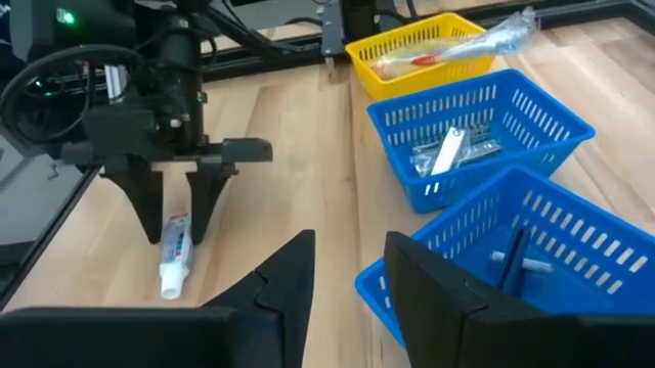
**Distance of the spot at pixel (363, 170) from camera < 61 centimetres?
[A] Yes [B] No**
A

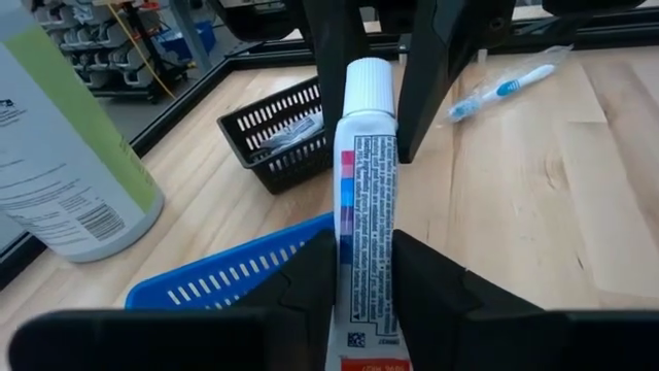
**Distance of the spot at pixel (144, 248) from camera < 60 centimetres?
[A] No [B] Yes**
B

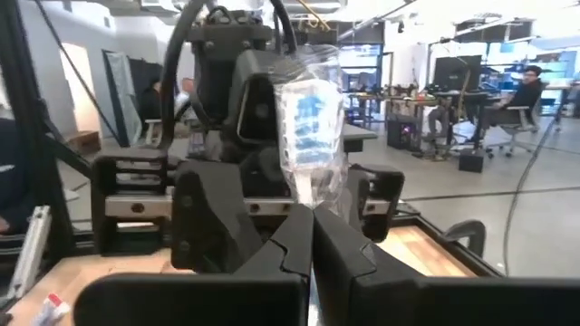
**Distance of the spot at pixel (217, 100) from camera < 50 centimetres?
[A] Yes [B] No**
A

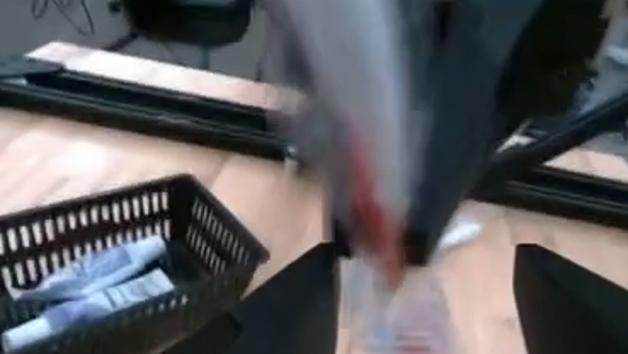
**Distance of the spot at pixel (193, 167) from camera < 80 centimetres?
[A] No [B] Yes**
B

